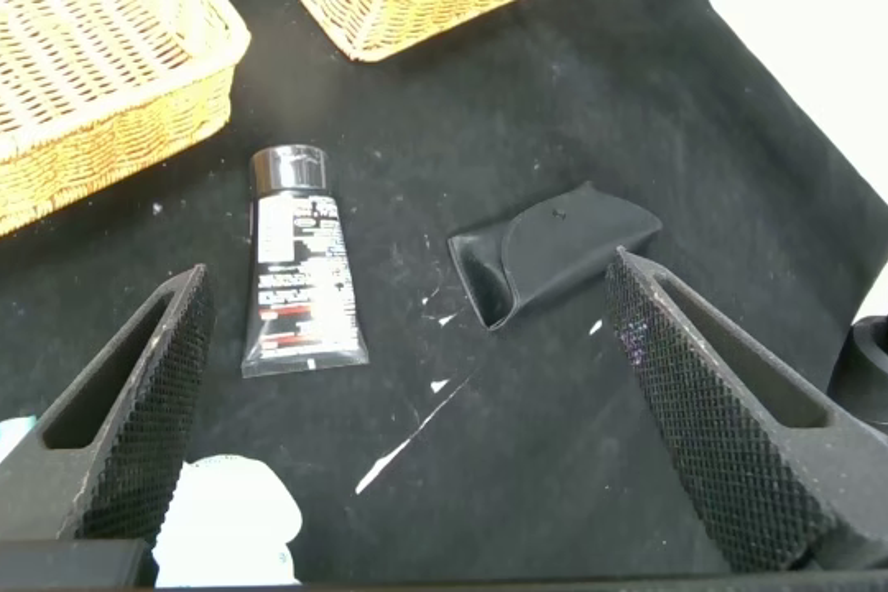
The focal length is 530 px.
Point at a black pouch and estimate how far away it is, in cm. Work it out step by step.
Location: (525, 257)
Edge pixels: (536, 204), (577, 284)
Size in the image = √((577 − 536)² + (284 − 204)²) = 90 px
True size ≈ 6.5 cm
Distance = focal length × true size ÷ size in the image = 530 × 6.5 ÷ 90 = 38.3 cm
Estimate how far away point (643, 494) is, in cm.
36.0
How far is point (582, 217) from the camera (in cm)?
39.1
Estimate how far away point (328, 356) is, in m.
0.31
